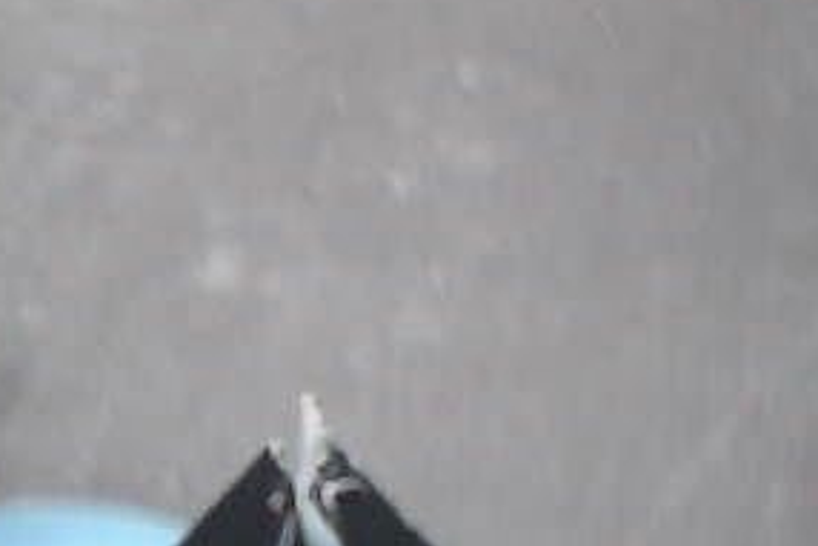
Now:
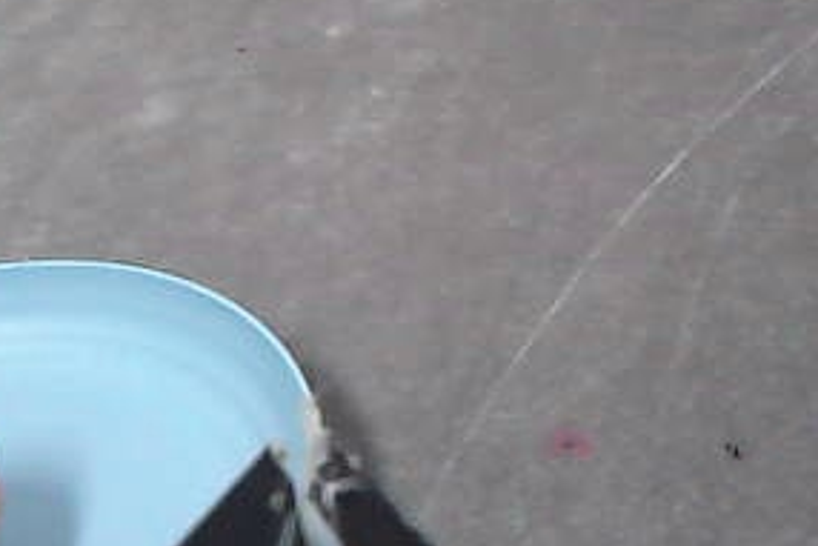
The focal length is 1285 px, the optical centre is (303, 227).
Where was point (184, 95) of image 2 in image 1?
[249, 250]
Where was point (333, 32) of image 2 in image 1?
[399, 185]
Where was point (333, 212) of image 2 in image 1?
[389, 442]
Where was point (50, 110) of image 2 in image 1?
[116, 247]
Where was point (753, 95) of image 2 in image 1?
[812, 353]
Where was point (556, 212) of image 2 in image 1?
[607, 482]
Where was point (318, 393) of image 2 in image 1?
out of view
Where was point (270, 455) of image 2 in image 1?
on the gripper
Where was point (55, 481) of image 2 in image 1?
out of view
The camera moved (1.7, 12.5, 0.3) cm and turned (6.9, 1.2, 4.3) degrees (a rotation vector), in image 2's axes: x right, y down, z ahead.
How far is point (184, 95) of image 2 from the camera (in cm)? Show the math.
Same point in image 1: (249, 250)
Lens distortion: small
With the camera's turn undone = (249, 250) rotated by (-6.9, -1.2, -4.3) degrees = (229, 411)
Disparity in y = 411 − 95 = 316 px
Pixels from centre = 411 − 227 = 184 px
Depth = (focal length × move down − pixels from centre × move ahead) / disparity = (1285 × 12.5 − 184 × 0.3) / 316 = (16062.5 − 55.2) / 316 = 16007.3 / 316 = 50.7 cm
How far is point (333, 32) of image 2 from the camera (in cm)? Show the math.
Same point in image 1: (399, 185)
Lens distortion: small
With the camera's turn undone = (399, 185) rotated by (-6.9, -1.2, -4.3) degrees = (375, 334)
Disparity in y = 334 − 32 = 302 px
Pixels from centre = 334 − 227 = 107 px
Depth = (focal length × move down − pixels from centre × move ahead) / disparity = (1285 × 12.5 − 107 × 0.3) / 302 = (16062.5 − 32.1) / 302 = 16030.4 / 302 = 53.1 cm
